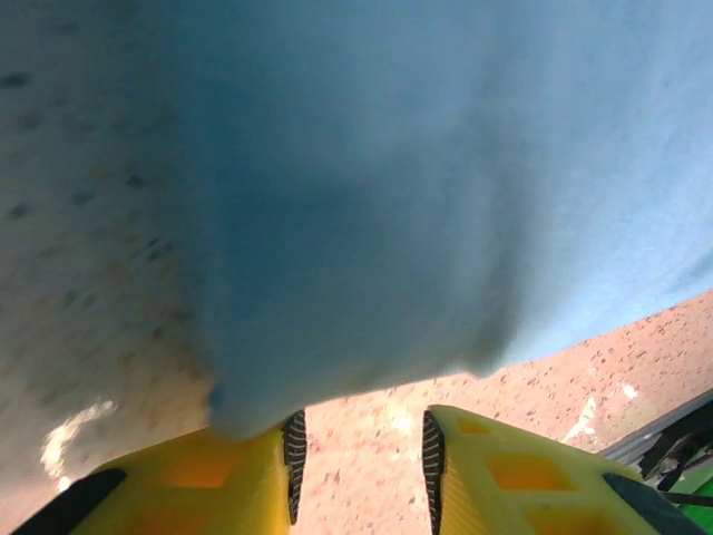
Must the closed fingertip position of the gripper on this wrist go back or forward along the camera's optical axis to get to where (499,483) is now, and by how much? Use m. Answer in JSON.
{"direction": "back", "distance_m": 0.028}

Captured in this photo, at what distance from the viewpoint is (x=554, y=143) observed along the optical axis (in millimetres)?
90

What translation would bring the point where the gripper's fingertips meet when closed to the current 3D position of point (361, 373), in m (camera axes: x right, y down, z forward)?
(0.000, -0.008, 0.012)

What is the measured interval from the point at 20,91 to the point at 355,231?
0.051 m

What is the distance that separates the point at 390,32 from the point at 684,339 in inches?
9.05

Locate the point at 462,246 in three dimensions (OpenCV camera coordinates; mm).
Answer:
(23, -4, 94)

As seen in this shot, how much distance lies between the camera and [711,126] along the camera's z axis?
0.358ft

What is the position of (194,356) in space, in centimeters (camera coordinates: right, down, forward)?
(-3.0, 1.7, 8.0)

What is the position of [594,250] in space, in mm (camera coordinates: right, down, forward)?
(66, -5, 120)

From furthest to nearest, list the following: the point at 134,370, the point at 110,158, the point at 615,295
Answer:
the point at 615,295, the point at 134,370, the point at 110,158

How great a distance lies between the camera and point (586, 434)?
230 mm

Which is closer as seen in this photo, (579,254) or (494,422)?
(494,422)

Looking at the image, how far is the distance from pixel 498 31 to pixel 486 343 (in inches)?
3.13

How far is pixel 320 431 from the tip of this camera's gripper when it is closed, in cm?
2.5

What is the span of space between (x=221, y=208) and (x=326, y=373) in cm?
4.9

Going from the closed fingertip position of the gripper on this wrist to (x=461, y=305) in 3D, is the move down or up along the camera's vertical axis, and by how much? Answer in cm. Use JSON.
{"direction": "up", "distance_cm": 2.5}

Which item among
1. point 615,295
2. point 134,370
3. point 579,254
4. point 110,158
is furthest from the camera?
point 615,295

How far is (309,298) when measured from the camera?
0.275 ft

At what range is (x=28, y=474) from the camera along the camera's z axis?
0.078m

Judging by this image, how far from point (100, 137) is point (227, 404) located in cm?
5.9

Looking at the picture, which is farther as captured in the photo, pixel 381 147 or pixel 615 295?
pixel 615 295

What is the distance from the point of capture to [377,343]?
101 millimetres

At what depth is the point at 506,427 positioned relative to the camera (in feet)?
0.252

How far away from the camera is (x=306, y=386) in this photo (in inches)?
3.89

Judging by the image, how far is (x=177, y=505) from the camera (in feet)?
0.186

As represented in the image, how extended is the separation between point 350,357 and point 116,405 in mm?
48
